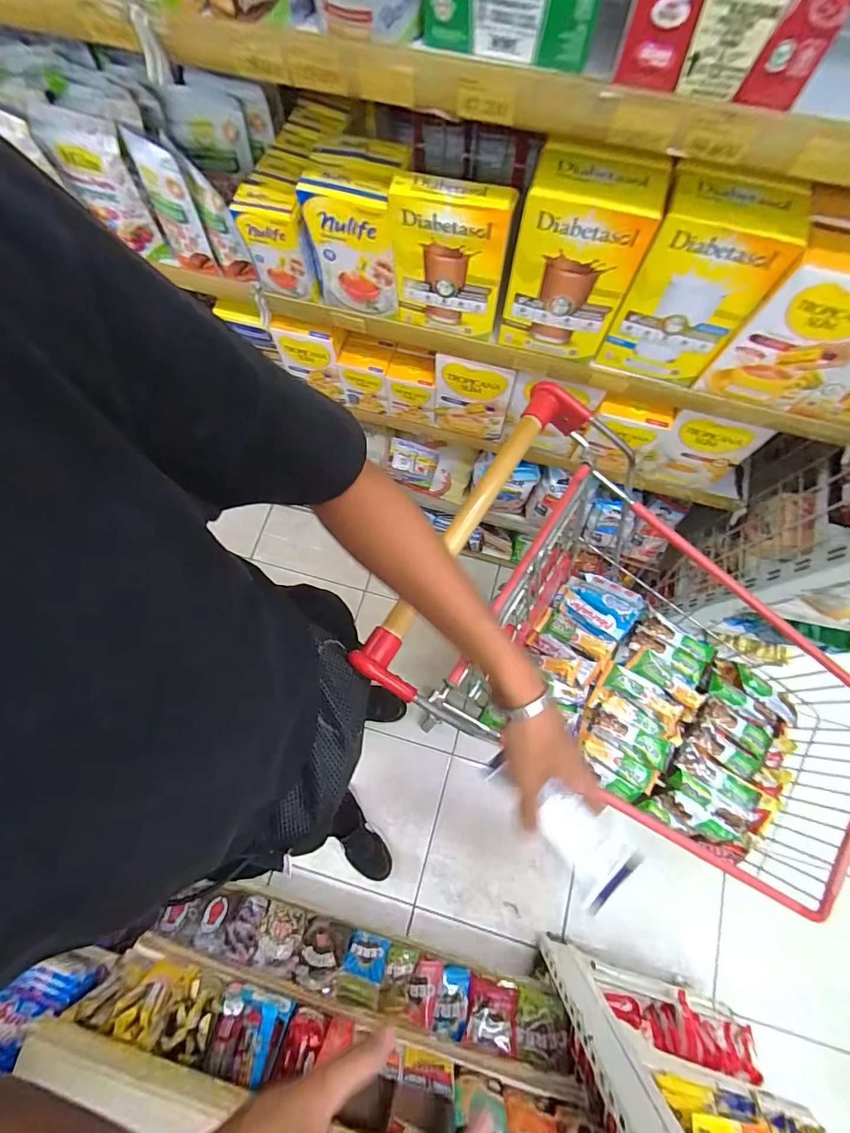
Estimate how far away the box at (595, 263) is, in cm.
55.7
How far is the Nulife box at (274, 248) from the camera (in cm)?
62.4
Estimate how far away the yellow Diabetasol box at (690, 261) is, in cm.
54.9
